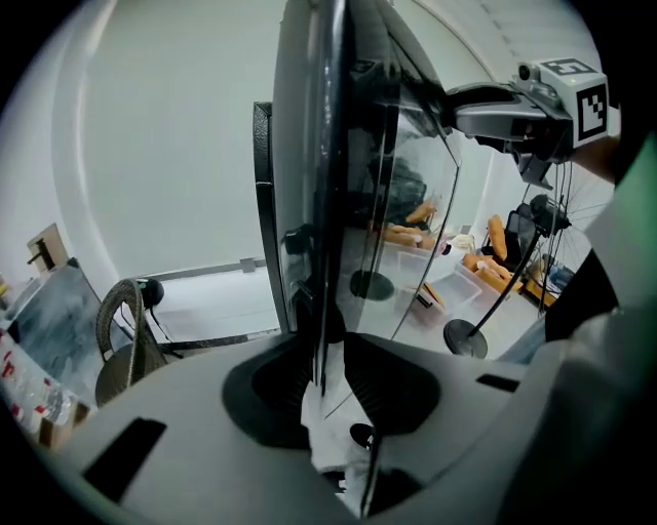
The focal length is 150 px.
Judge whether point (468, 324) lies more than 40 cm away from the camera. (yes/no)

Yes

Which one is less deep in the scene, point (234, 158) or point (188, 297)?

Point (234, 158)

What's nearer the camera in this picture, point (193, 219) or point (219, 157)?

Point (219, 157)

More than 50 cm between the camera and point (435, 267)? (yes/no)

Yes

